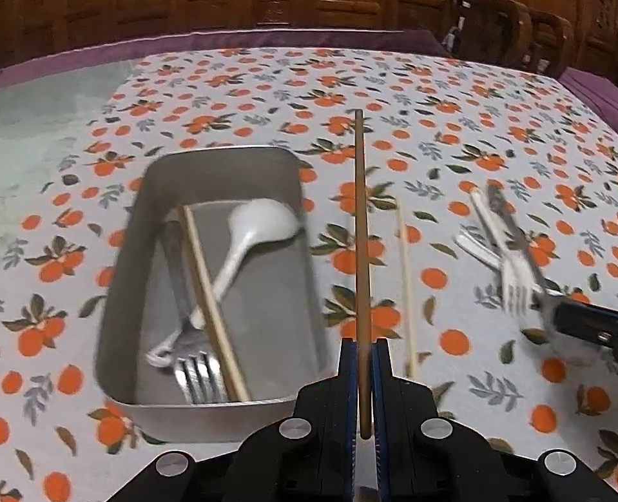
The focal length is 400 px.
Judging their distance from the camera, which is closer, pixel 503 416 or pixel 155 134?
pixel 503 416

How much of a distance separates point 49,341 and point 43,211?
164 millimetres

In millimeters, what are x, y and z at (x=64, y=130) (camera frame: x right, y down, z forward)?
(-345, -163, 458)

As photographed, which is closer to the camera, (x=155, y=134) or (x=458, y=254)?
(x=458, y=254)

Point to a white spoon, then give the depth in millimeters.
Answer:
(250, 238), 288 millimeters

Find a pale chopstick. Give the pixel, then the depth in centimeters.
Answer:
(211, 303), 25.8 centimeters

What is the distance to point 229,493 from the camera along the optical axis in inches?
2.47

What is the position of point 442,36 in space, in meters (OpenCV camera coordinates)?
(0.433, -0.740, 1.159)

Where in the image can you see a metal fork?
(194, 367)

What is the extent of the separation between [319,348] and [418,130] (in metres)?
0.317

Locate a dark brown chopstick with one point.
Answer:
(359,233)

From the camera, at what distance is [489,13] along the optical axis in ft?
2.708

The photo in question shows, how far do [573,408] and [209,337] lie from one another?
245 mm

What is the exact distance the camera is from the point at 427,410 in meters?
0.085

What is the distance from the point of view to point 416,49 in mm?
1047

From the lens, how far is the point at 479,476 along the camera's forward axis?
0.199 ft

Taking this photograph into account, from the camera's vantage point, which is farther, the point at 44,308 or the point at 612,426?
the point at 44,308

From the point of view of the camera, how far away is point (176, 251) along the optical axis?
0.299 meters

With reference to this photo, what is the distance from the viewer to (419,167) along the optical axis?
394 millimetres

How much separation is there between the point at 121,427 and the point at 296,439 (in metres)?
0.180

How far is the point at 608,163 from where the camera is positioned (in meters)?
0.444

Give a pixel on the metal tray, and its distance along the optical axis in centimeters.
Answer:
(185,420), 17.4 centimeters
